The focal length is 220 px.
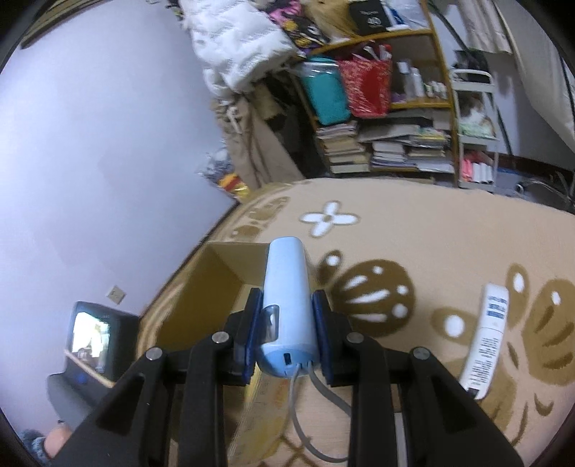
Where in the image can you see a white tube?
(487, 337)

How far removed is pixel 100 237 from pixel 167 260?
432 millimetres

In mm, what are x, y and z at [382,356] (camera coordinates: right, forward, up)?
(33, 64, -41)

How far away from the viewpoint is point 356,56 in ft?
1.98

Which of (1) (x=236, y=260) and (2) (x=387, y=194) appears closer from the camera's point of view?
(1) (x=236, y=260)

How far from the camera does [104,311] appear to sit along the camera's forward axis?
0.441 feet

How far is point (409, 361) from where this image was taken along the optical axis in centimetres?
6.2

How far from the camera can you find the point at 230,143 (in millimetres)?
1084

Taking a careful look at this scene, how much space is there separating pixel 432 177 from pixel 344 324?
1123 mm

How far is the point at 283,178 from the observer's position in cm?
120.2

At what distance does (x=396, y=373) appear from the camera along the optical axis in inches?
2.45

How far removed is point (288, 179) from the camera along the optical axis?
119.5cm

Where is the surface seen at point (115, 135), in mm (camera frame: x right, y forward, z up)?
(-891, 806, 537)

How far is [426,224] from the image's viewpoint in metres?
0.31

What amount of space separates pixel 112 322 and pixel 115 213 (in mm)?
1096

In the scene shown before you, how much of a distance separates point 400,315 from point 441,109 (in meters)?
0.95

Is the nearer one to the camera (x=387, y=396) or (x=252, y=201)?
(x=387, y=396)

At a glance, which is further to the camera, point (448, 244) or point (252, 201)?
point (252, 201)
